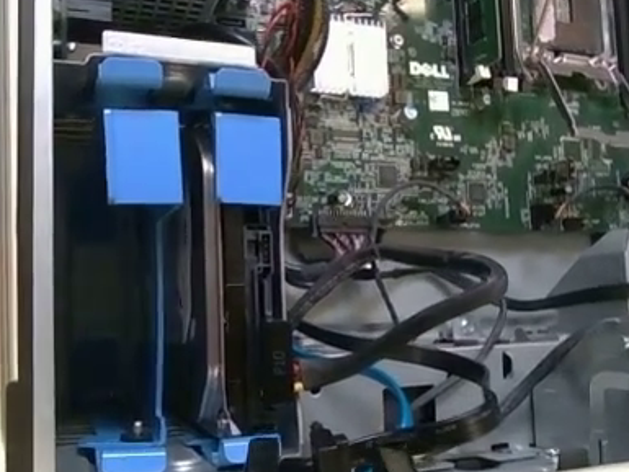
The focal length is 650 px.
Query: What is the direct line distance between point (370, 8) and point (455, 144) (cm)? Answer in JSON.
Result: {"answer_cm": 8.9}
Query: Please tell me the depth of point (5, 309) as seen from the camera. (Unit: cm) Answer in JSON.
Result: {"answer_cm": 30.5}
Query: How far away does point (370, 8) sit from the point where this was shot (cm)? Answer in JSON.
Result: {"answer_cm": 36.5}
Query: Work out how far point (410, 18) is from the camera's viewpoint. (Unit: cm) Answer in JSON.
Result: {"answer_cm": 37.8}
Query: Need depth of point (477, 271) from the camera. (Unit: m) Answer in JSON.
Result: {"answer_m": 0.374}
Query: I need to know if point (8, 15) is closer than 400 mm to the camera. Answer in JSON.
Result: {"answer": true}
